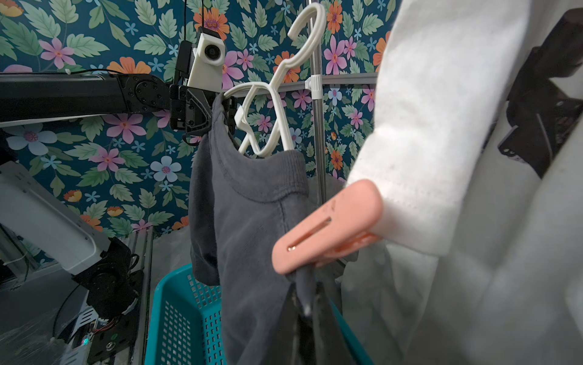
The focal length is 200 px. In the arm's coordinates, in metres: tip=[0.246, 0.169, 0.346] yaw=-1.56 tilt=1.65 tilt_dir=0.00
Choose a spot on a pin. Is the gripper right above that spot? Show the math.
Pin: pixel (328, 225)
Going straight down, the gripper lands at: (302, 294)
Error right in the image ≈ 0.012 m
Error up in the image ≈ -0.008 m (measured parallel to the ground, though from here the point appears above the landing spot)
Image right, in the arm's axes = (cos(yaw), sin(yaw)) = (cos(-1.56), sin(-1.56)) = (0.011, -1.000)
Image up, in the arm's axes = (-sin(yaw), cos(yaw)) = (1.000, 0.011)
Move = error right × image right + error up × image up = 0.012 × (0.011, -1.000) + (-0.008) × (1.000, 0.011) = (-0.008, -0.012) m
Target = tip + move = (0.246, 0.169) + (-0.008, -0.012) = (0.238, 0.157) m
Distance to move = √((-0.008)² + (-0.012)²) = 0.014 m
Lined up (within 0.02 m)? 0.014 < 0.02, so yes
